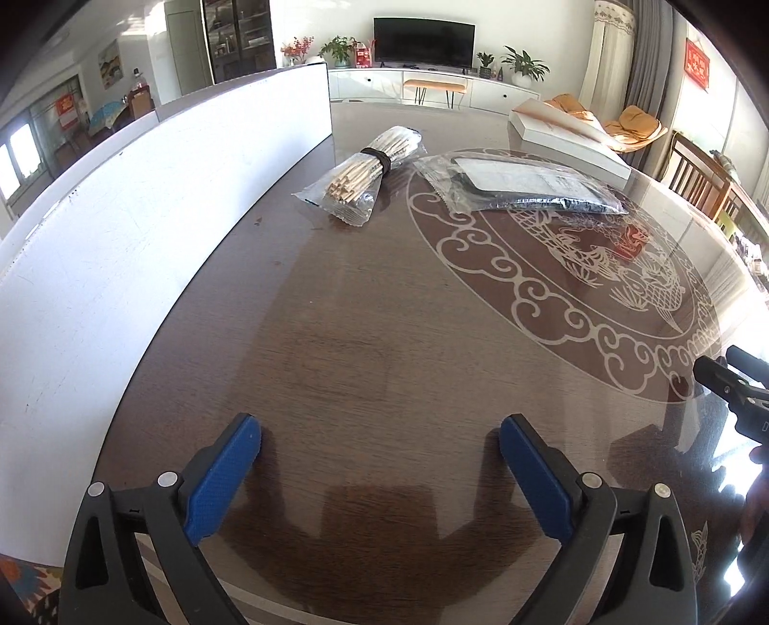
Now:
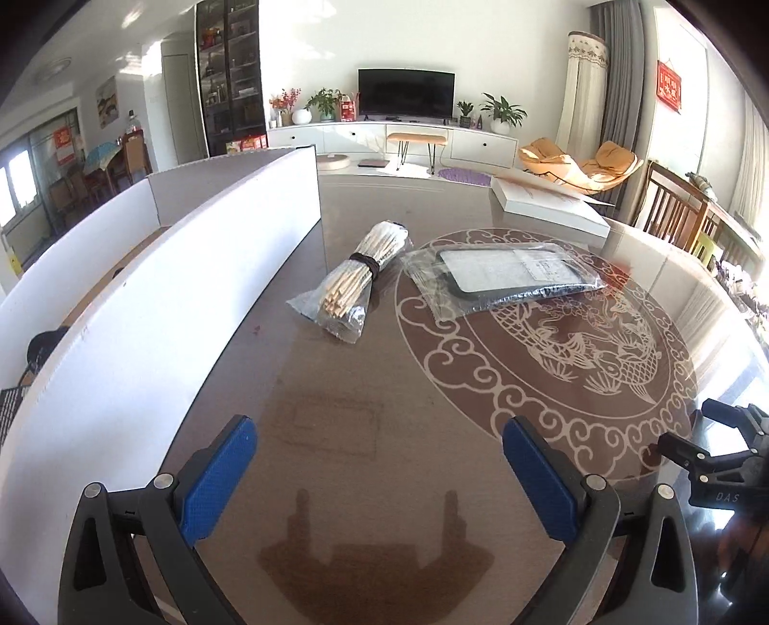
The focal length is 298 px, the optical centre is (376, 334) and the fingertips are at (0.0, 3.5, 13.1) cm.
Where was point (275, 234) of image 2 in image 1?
[282, 135]
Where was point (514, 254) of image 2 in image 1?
[532, 168]
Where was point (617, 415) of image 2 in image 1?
[646, 332]
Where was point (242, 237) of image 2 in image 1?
[247, 131]
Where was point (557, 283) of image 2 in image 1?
[578, 198]
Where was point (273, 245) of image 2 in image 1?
[280, 147]
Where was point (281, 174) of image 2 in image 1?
[290, 82]
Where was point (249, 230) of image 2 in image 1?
[255, 125]
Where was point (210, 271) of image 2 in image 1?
[212, 156]
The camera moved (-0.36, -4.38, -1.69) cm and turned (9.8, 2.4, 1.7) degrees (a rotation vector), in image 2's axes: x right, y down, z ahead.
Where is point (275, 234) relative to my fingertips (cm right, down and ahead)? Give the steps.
Same point in image 1: (282, 135)
Lens distortion: too large to triangulate
Depth ≈ 26.5 cm
Right of the camera ≈ -9.8 cm
Down from the camera ≈ -9.7 cm
Offset = (right, down, depth) - fingertips = (-9.8, -9.7, 26.5) - (0.0, 3.5, 13.1) = (-9.8, -13.2, 13.4) cm
Would the fingertips close on that exact spot? no
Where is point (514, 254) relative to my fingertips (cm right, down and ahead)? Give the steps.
Same point in image 1: (532, 168)
Lens distortion: too large to triangulate
Depth ≈ 28.9 cm
Right of the camera ≈ 14.9 cm
Down from the camera ≈ -8.7 cm
Offset = (right, down, depth) - fingertips = (14.9, -8.7, 28.9) - (0.0, 3.5, 13.1) = (14.9, -12.2, 15.8) cm
Would the fingertips close on that exact spot? no
